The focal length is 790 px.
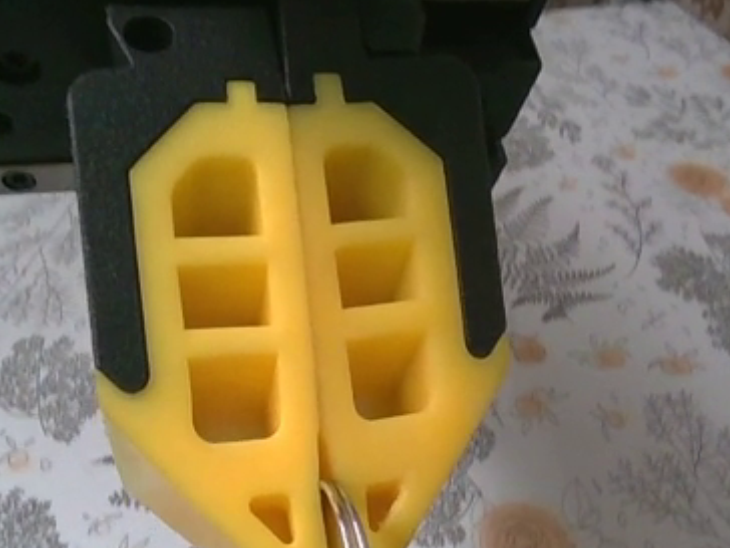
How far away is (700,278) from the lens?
471 mm

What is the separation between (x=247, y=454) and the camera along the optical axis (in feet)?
0.294

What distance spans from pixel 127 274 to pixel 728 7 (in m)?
0.812

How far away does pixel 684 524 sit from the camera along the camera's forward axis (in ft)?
1.117

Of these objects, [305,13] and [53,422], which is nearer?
[305,13]

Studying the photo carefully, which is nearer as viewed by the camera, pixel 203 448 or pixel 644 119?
pixel 203 448

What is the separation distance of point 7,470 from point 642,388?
12.21 inches

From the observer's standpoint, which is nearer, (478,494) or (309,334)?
(309,334)

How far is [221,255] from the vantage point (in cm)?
9.4

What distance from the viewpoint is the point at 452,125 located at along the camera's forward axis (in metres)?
0.107

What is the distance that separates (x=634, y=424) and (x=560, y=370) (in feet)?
0.151

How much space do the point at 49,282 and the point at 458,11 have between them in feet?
1.180

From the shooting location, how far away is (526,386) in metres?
0.397

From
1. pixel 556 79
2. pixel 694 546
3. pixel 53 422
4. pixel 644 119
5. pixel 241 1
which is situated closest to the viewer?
pixel 241 1

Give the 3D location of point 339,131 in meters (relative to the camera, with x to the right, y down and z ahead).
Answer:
(-0.003, -0.018, 0.102)

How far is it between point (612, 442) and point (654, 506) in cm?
3.7

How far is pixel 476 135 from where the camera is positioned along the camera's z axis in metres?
0.107

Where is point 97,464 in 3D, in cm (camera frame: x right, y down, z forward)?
(-12.2, 8.6, 34.6)

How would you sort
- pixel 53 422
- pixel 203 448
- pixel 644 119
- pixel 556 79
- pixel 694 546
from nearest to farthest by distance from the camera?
pixel 203 448, pixel 694 546, pixel 53 422, pixel 644 119, pixel 556 79

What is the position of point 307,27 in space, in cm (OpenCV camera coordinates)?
(-0.8, -3.2, 10.5)

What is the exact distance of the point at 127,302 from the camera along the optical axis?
90 millimetres

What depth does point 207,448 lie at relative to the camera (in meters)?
0.089

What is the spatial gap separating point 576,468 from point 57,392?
0.828 ft
